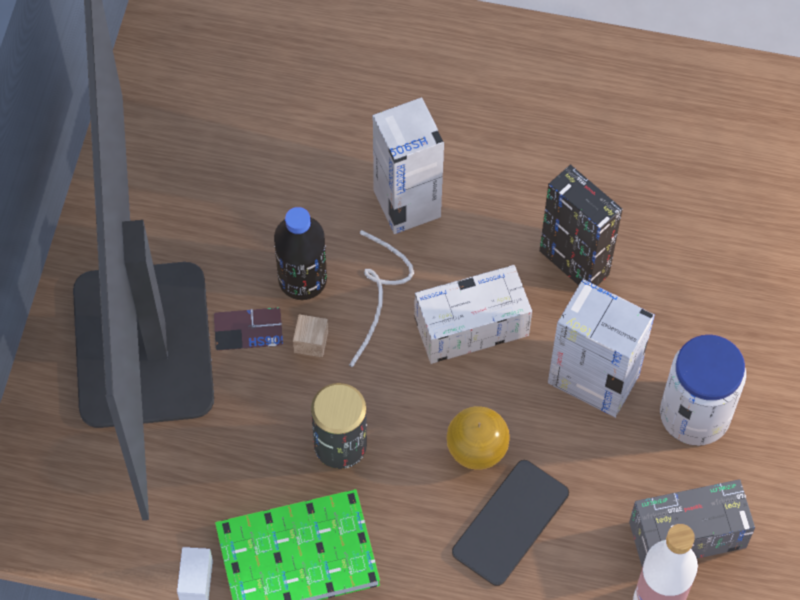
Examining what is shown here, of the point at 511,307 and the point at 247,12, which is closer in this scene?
the point at 511,307

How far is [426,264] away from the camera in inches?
110.00

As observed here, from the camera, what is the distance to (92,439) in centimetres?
268.3

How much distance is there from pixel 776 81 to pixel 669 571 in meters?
0.804

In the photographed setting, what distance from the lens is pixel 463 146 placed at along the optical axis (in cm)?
287.3

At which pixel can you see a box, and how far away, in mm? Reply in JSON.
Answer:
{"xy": [579, 227], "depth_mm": 2658}

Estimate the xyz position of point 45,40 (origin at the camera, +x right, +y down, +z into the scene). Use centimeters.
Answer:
(-42.9, -31.4, 259.7)

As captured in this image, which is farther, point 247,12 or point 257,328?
point 247,12

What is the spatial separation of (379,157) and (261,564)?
0.537 metres

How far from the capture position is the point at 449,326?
2.674 m

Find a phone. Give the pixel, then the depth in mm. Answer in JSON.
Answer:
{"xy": [510, 522], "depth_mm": 2628}

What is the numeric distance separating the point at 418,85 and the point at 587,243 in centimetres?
38.9

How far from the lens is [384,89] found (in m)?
2.912

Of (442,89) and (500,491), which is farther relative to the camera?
(442,89)

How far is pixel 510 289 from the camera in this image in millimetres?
2697

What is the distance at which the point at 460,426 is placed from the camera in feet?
8.599

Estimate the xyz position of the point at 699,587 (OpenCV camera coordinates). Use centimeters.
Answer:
(36.3, 34.9, 260.0)

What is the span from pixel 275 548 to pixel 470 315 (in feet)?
1.241

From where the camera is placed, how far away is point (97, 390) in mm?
2702
